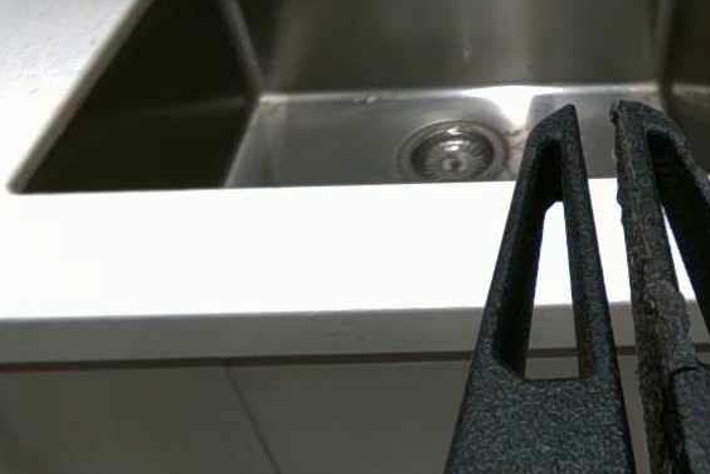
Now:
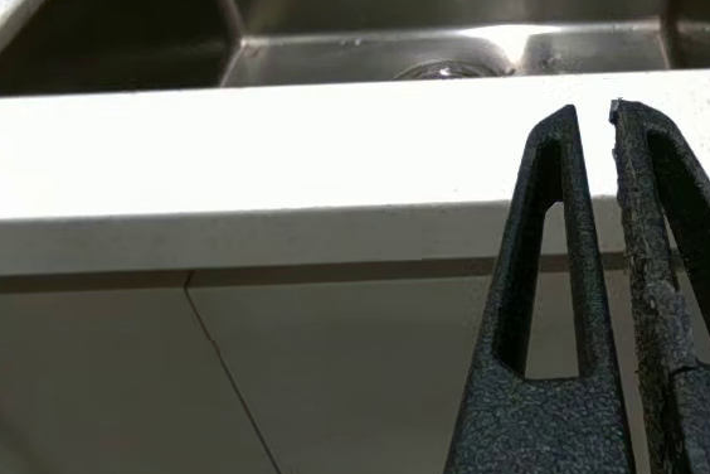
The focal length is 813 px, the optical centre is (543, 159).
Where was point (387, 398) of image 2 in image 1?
[404, 461]
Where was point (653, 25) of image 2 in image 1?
[650, 88]
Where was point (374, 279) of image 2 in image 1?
[397, 365]
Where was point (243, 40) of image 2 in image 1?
[263, 97]
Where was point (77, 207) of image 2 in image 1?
[138, 306]
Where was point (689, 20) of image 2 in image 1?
[684, 83]
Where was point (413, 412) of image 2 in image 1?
[427, 473]
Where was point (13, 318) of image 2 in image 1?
[73, 394]
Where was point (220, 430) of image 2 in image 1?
out of view
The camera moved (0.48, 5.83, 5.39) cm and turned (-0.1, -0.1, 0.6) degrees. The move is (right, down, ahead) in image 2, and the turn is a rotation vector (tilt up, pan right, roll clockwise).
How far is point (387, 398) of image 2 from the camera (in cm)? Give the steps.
Match in image 1: (404, 461)
Lens distortion: small
Corrected for the turn = (404, 461) rotated by (0.1, 0.1, -0.6) degrees = (409, 461)
Parallax in y = 461 - 398 = 63 px
Pixels from centre = 461 - 159 = 302 px
Depth = (focal length · move down - pixels from centre · move ahead) / parallax = (813 · 5.83 - 302 · 5.39) / 63 = (4739.79 - 1627.78) / 63 = 3112.01 / 63 = 49.4 cm
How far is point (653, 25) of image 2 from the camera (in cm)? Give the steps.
Match in image 1: (650, 88)
Lens distortion: small
Corrected for the turn = (650, 88) rotated by (0.1, 0.1, -0.6) degrees = (651, 85)
Parallax in y = 85 - 25 = 60 px
Pixels from centre = 85 - 159 = -74 px
Depth = (focal length · move down - pixels from centre · move ahead) / parallax = (813 · 5.83 - (-74) · 5.39) / 60 = (4739.79 - (-398.86)) / 60 = 5138.65 / 60 = 85.6 cm
